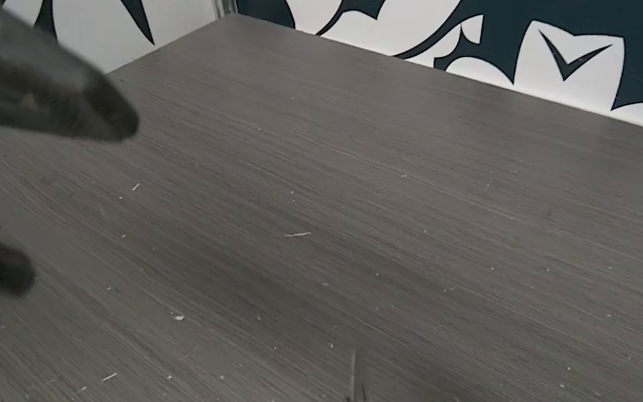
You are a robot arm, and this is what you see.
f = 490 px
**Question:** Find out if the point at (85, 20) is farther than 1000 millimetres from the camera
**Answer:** no

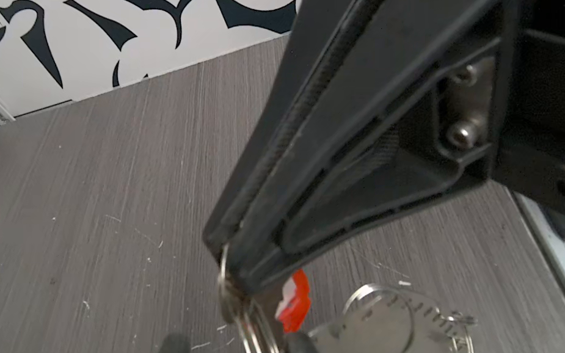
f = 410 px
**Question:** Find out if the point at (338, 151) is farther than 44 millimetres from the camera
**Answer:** yes

